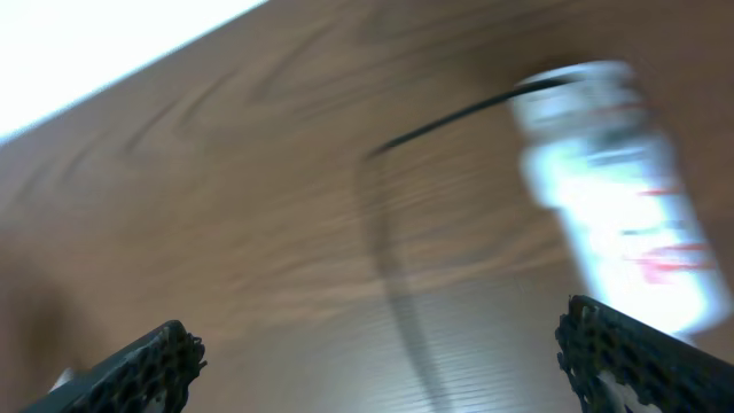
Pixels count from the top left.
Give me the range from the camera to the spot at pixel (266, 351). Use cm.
36.9 cm.
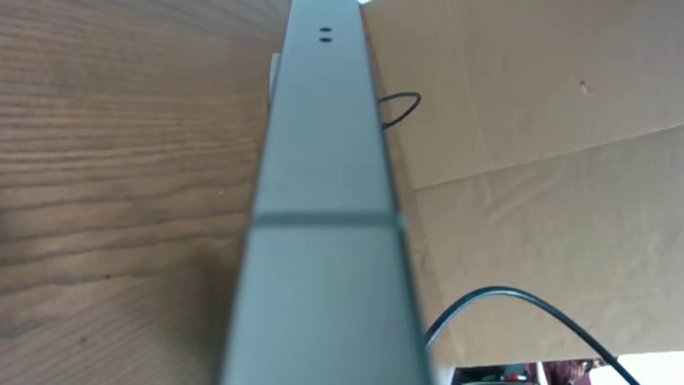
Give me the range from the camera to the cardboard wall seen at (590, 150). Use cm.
84.3 cm.
